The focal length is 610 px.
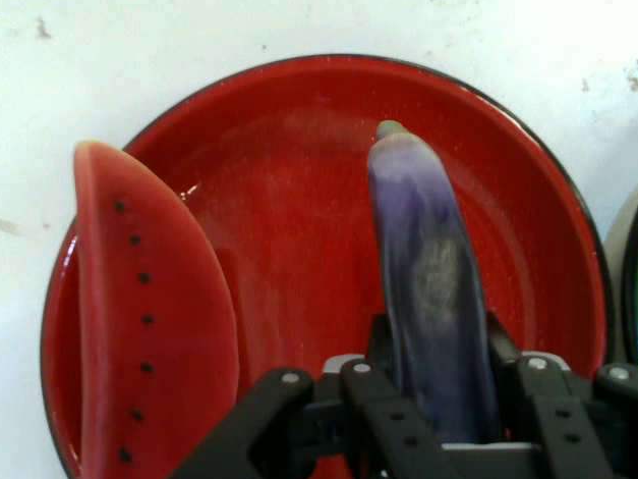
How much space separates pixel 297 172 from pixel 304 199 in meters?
0.015

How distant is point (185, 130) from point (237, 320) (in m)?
0.097

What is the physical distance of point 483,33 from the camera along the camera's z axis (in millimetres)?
320

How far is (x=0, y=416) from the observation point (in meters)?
0.316

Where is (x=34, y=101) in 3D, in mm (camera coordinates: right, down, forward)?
(-171, -83, 374)

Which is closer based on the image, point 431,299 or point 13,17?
point 431,299

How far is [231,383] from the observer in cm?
27.2

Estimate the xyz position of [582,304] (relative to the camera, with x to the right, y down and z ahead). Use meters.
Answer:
(0.102, 0.025, 0.240)

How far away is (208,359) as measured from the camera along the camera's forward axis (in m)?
0.264

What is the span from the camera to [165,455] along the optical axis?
0.229 m

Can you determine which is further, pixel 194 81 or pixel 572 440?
pixel 194 81

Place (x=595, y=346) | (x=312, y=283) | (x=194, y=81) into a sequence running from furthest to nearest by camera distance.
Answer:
(x=194, y=81) → (x=312, y=283) → (x=595, y=346)

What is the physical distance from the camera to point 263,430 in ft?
0.381

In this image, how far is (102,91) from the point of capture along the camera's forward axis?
1.199ft

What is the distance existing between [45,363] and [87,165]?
0.308 ft

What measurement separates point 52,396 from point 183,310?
0.072 m

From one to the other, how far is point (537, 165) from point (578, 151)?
50mm

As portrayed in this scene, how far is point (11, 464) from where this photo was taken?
1.007 ft

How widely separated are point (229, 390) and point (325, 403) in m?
0.143

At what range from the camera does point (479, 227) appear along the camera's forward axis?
0.282 metres

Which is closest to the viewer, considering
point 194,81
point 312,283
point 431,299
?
point 431,299

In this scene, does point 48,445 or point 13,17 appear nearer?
point 48,445

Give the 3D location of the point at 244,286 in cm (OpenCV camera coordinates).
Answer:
(-3.7, 2.3, 30.4)
